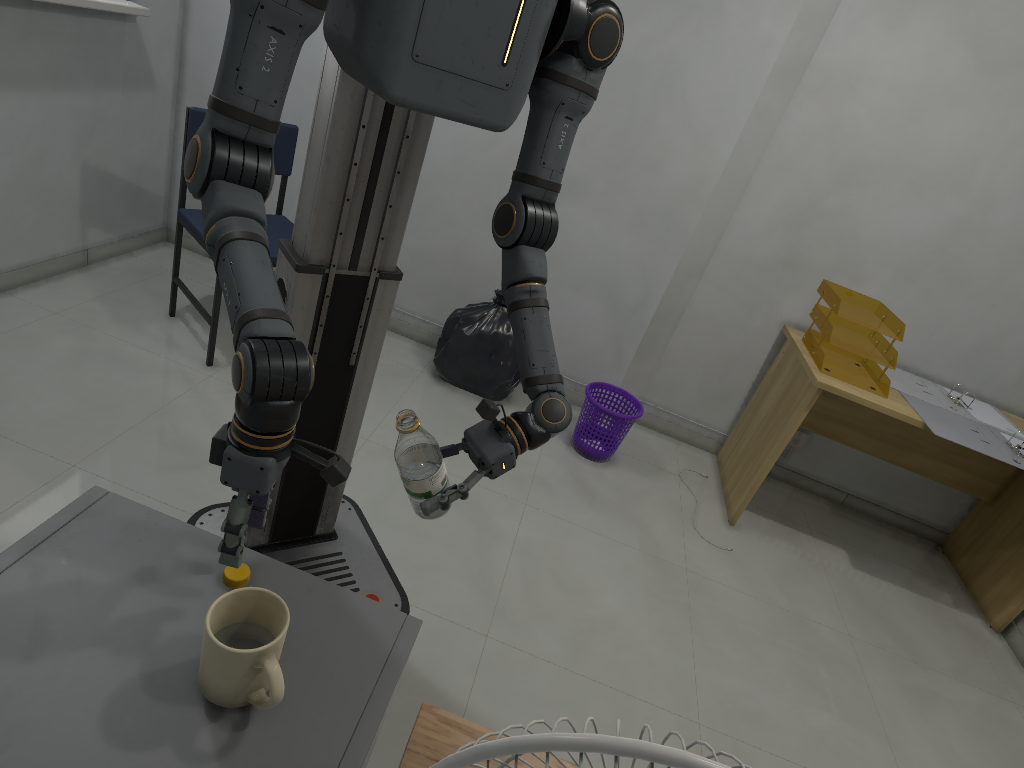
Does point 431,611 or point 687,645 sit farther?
point 687,645

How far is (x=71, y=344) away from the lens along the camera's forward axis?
2.20m

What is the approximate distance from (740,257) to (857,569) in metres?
1.40

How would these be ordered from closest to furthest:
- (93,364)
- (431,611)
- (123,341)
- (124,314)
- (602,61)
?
(602,61), (431,611), (93,364), (123,341), (124,314)

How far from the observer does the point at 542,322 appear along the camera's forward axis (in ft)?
3.35

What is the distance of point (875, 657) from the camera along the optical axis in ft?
7.20

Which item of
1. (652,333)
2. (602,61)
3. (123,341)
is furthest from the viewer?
(652,333)

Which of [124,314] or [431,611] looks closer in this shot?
[431,611]

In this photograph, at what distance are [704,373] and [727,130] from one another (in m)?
1.06

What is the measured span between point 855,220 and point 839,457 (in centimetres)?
111.0

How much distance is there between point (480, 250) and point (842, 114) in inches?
60.16

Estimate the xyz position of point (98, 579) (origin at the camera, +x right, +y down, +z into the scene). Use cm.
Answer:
(-47.4, 22.4, 72.7)

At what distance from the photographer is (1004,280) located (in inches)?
100.48

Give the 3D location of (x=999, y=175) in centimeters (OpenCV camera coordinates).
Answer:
(185.0, -79.1, 240.7)

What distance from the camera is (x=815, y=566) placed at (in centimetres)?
255.7

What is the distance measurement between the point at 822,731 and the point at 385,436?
167.0 centimetres

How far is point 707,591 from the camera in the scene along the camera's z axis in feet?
7.22

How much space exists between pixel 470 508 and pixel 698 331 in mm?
1388

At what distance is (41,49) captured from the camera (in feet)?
6.95

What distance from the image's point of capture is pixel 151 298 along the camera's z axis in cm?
262.7

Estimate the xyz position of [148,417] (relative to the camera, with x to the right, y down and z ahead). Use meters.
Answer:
(-1.158, 0.107, 2.020)

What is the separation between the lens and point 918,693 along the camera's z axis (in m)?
2.11

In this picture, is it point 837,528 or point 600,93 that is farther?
point 837,528
